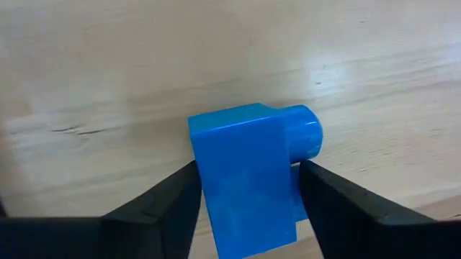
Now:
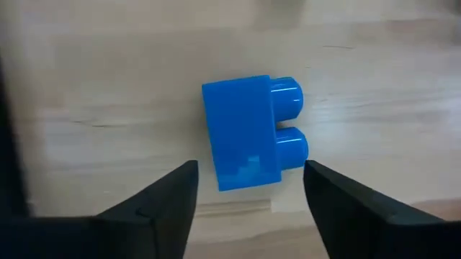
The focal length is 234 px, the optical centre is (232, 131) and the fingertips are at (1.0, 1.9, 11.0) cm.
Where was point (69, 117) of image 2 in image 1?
[47, 124]
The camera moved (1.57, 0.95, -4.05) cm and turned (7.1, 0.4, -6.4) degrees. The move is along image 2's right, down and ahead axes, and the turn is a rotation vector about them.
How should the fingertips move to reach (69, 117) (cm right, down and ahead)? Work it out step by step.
Match in image 1: (47, 124)
Lens distortion: small
Without the rotation = (47, 124) rotated by (-7.1, -0.4, 6.4) degrees = (45, 132)
Parallax in x = 45 - 69 = -24 px
Pixels from centre = 45 - 232 = -187 px
Depth = (focal length * move right - pixels from centre * move ahead) / parallax = (234 * 1.57 - (-187) * (-4.05)) / (-24) = (367.38 - 757.35) / (-24) = -389.97 / (-24) = 16.2 cm
Right of the camera = (x - centre x) * depth / focal length = (69 - 232) * 16.2 / 234 = -11.3 cm
Down from the camera = (y - centre y) * depth / focal length = (117 - 131) * 16.2 / 234 = -1.0 cm
From the fingertips = (right, down, depth) - fingertips = (-11.3, -1.0, 16.2) - (1.0, 1.9, 11.0) = (-12.3, -2.9, 5.2) cm
Between the fingers? no
